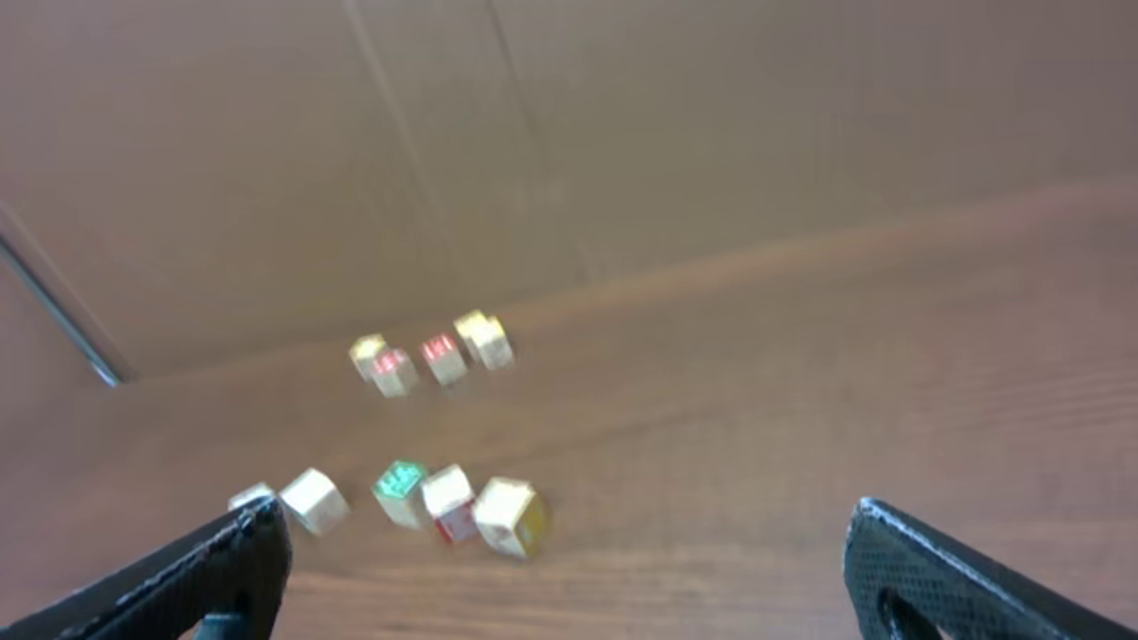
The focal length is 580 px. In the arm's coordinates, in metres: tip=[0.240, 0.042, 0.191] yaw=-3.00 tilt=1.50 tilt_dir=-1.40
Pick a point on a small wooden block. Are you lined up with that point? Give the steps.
Small wooden block: at (448, 495)
Going straight down, the gripper lands: below the picture
Error right in the picture ≈ -0.137 m
Error up in the picture ≈ 0.207 m
Picture right, in the arm's axes = (cos(yaw), sin(yaw)) = (cos(-3.00), sin(-3.00)) = (-0.990, -0.141)
Picture up, in the arm's axes = (-sin(yaw), cos(yaw)) = (0.141, -0.990)
Move = error right * picture right + error up * picture up = -0.137 * (-0.990, -0.141) + 0.207 * (0.141, -0.990) = (0.165, -0.186) m
Target = tip + move = (0.240, 0.042) + (0.165, -0.186) = (0.405, -0.144) m
Distance to move = sqrt(0.165^2 + (-0.186)^2) = 0.249 m
Lined up (within 0.02 m)? 0.249 >= 0.02, so no
